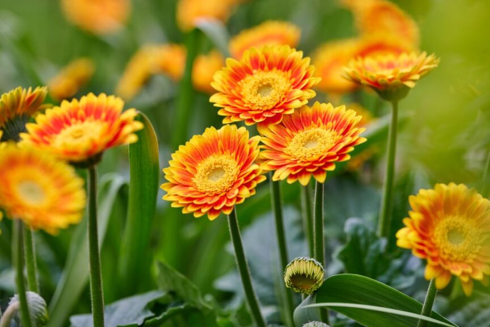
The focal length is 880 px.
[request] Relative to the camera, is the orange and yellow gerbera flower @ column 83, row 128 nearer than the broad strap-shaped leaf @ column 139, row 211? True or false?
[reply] True
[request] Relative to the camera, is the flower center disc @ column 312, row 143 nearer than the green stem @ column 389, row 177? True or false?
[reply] True
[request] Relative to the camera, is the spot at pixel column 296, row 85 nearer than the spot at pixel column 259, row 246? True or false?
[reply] True
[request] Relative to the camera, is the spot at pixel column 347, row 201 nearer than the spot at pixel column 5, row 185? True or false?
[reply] False
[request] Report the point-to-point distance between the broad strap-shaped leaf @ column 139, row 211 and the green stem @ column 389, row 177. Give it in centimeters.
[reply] Roughly 22.2 cm.
